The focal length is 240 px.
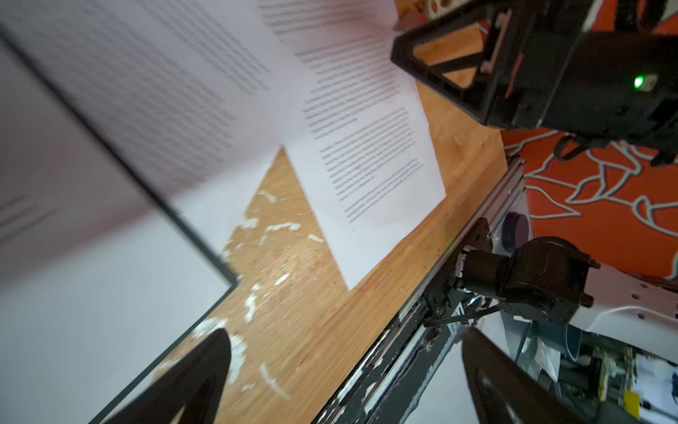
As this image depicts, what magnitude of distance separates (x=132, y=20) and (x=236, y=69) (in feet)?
0.21

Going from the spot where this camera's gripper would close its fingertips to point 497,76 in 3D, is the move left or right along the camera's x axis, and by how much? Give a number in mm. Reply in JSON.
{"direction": "right", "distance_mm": 104}

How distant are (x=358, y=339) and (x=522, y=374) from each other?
8.84 inches

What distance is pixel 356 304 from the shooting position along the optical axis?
0.882 ft

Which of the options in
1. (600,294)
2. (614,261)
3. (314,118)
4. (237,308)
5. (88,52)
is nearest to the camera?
(88,52)

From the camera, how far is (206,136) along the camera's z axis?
17.7cm

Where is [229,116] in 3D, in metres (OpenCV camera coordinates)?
(-0.090, -0.064, 0.186)

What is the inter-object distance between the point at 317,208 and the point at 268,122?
0.09m

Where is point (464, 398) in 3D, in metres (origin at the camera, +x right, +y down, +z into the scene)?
(0.215, 0.320, 0.421)

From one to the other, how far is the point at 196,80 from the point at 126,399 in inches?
8.12

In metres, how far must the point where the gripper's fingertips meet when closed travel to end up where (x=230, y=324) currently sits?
0.14

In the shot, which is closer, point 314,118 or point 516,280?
point 314,118

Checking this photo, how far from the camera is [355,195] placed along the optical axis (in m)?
0.26

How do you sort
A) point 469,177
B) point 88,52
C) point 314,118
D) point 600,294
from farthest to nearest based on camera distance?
1. point 469,177
2. point 600,294
3. point 314,118
4. point 88,52

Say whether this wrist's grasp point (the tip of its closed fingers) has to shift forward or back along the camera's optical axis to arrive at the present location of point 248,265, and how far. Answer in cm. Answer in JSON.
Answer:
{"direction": "forward", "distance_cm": 10.4}

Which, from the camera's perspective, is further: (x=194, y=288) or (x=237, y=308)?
(x=237, y=308)

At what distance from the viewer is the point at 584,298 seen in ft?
0.90

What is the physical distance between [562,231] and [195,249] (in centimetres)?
72.5

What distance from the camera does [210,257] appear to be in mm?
180

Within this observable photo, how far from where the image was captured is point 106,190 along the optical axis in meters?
0.15

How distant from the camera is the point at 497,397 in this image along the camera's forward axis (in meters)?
0.08

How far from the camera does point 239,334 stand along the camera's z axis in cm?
19.6

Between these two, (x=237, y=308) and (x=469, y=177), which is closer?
(x=237, y=308)

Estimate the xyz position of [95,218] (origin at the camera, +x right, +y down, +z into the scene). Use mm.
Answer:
(-150, 8, 144)

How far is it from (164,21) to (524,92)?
9.69 inches

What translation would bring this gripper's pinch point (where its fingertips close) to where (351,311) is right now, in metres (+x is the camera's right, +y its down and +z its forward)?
(0.010, 0.060, 0.171)

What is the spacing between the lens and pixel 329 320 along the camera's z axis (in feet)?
0.81
